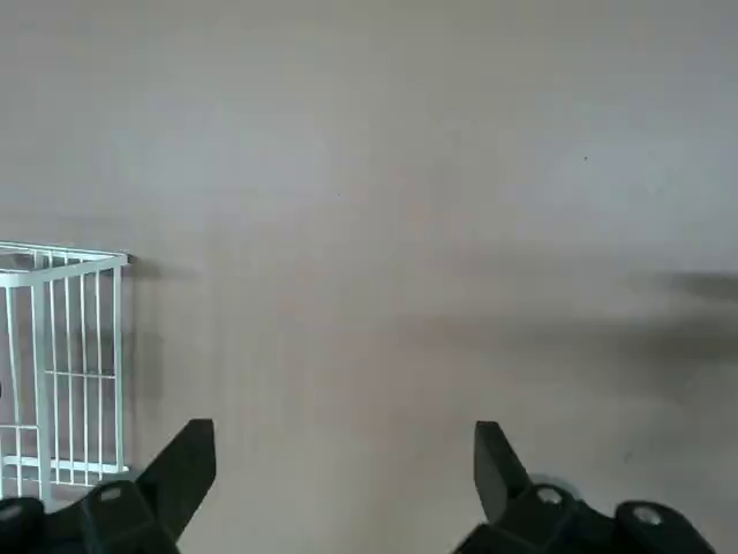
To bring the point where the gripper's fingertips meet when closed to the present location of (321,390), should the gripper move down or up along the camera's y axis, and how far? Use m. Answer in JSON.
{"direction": "down", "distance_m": 0.090}

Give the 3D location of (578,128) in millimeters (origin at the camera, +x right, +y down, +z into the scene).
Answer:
(245, -183, 525)

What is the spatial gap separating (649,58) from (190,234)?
58.4 centimetres

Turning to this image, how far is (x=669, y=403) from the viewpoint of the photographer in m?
0.576

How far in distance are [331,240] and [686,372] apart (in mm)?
484

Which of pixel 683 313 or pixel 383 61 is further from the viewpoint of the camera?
pixel 683 313

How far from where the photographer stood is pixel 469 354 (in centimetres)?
57.4

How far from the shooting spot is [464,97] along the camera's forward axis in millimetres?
524

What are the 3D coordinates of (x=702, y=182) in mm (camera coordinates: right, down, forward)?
(397, -120, 530)

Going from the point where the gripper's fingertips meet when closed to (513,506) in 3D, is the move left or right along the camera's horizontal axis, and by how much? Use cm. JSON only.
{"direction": "right", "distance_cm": 3.8}

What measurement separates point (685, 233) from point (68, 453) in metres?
0.857

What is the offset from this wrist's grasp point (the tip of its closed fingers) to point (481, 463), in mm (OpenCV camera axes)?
(40, 2, -26)

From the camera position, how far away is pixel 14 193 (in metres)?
0.559

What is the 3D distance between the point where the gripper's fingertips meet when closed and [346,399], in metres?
0.446

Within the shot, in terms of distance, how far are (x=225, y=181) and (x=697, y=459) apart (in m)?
0.709

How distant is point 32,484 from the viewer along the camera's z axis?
2.037ft

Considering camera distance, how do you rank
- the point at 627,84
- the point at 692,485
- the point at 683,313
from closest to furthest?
1. the point at 627,84
2. the point at 683,313
3. the point at 692,485

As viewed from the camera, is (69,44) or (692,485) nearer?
(69,44)

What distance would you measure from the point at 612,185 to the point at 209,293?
51.6 centimetres

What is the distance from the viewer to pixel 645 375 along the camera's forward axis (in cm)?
57.1

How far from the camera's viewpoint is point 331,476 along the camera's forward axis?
607 mm

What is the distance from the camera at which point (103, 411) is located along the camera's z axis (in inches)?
23.65

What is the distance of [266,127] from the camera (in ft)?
1.760

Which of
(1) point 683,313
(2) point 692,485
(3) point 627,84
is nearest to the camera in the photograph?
(3) point 627,84

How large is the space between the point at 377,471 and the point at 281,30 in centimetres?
56.7

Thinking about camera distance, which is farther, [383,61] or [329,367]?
[329,367]

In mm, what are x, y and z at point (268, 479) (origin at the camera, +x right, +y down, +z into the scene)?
(-141, 269, 611)
